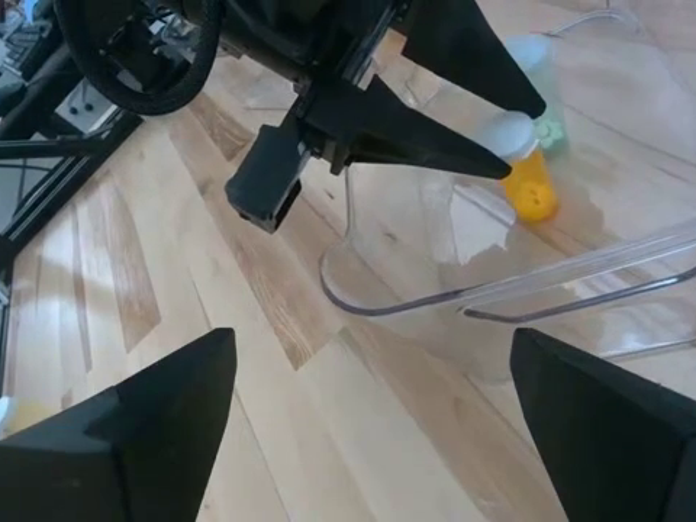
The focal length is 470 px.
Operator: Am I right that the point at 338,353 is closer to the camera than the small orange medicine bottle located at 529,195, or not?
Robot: no
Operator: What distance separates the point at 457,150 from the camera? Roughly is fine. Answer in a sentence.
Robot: The depth at the point at 457,150 is 21cm.
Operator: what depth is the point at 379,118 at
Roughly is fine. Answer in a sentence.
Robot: The distance from the camera to the point at 379,118 is 19cm.
